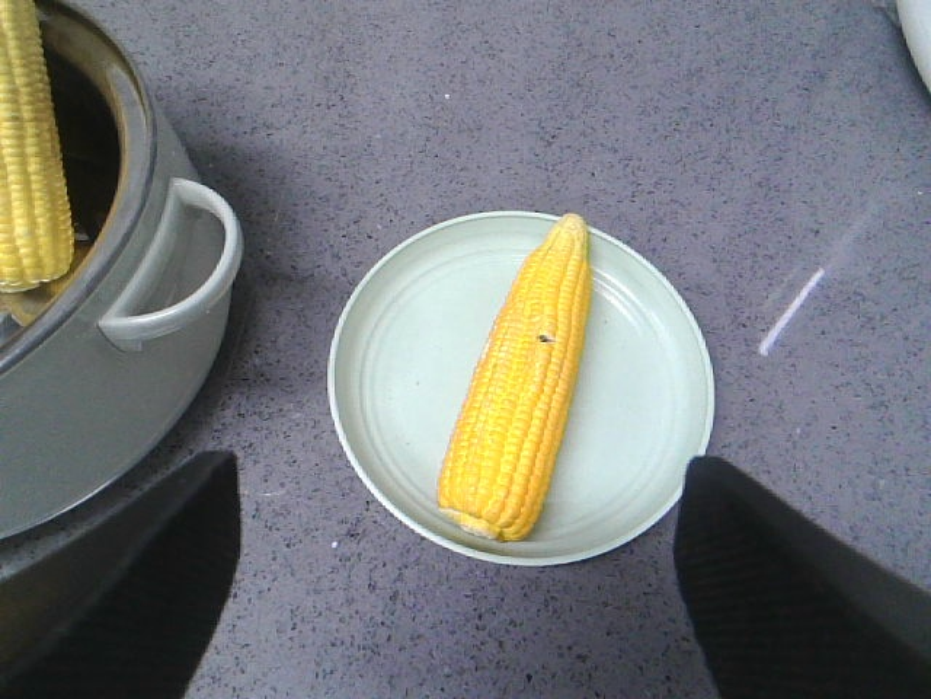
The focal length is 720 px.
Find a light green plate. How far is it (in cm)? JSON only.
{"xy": [415, 321], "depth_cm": 39.8}
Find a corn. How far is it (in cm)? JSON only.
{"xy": [499, 462], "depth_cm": 32.3}
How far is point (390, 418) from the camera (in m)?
0.37
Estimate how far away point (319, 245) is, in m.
0.43
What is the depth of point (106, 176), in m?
0.35
